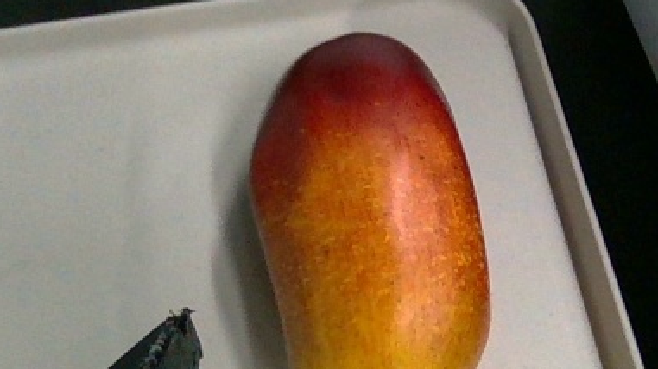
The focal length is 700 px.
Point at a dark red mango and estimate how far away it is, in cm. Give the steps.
Pixel: (372, 238)
Edges: (266, 264), (478, 216)
Span in the image = √((478 - 266)² + (264 - 216)²) = 217 px
True span ≈ 5.5 cm
Distance from the camera = focal length × true span / span in the image = 700 × 5.5 / 217 = 17.7 cm
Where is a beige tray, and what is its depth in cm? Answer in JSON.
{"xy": [54, 195], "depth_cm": 23.3}
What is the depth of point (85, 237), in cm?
22.5
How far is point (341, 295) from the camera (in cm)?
16.3
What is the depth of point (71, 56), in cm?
25.9
